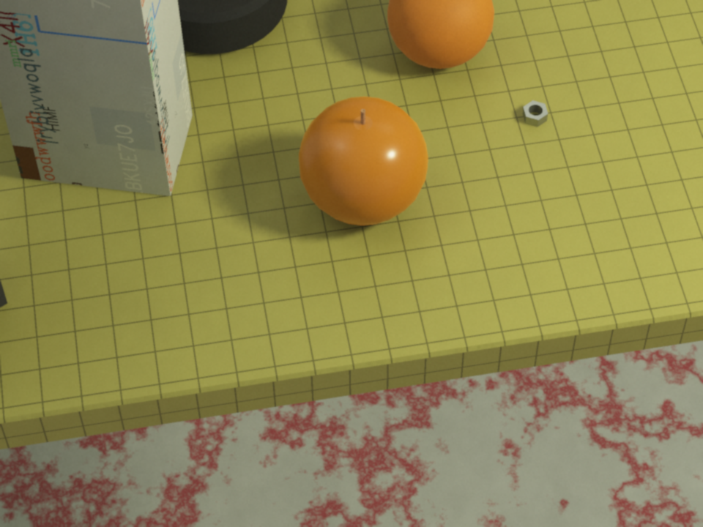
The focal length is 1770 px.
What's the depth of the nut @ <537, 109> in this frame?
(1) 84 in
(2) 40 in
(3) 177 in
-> 2
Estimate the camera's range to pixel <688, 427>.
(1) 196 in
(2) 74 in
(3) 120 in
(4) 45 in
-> 2
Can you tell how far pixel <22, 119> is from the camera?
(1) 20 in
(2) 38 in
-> 2
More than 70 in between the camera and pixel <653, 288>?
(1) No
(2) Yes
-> 1
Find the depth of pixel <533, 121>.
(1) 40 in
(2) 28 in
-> 1
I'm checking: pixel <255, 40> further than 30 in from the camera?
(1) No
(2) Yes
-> 2
